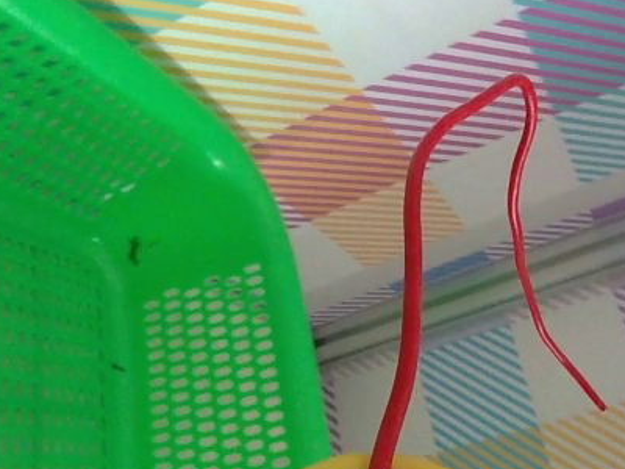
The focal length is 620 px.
Checking: how far is the green basket at (52, 114) from my camera right now? Report lengths in inches. Use a full sentence. The green basket at (52, 114) lies at roughly 10.9 inches from the camera.
Compute the depth of the spot at (60, 424) in camera coordinates. Report lengths in inches. Use a full sentence. Seen from the camera, the spot at (60, 424) lies at a depth of 11.2 inches.
Looking at this photo, would you say the spot at (613, 435) is nearer to the camera than the spot at (508, 108)? Reply YES or NO. NO
Need the camera-distance difference: the spot at (450, 466) minus the spot at (382, 111). Report lengths in inches. Use a full sentence. Taking the spot at (382, 111) as the reference, the spot at (450, 466) is farther away by 5.6 inches.
How far does the camera sit from the spot at (192, 383)? Report lengths in inches. Use a full sentence. The z-distance from the camera to the spot at (192, 383) is 12.6 inches.
How far from the green basket at (52, 114) is the spot at (174, 49)? Report lengths in inches. Use a full sentence. The green basket at (52, 114) lies at a distance from the spot at (174, 49) of about 2.5 inches.
